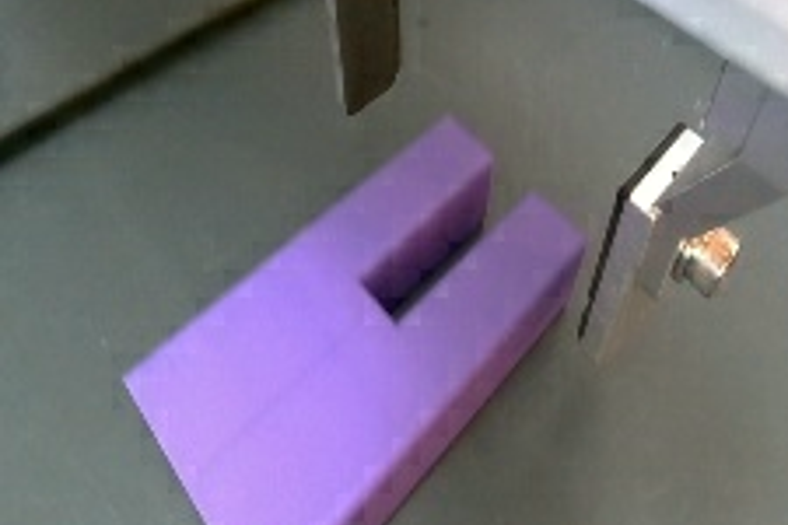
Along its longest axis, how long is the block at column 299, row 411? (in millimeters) 99 millimeters
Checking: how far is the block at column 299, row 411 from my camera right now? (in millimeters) 116 millimeters
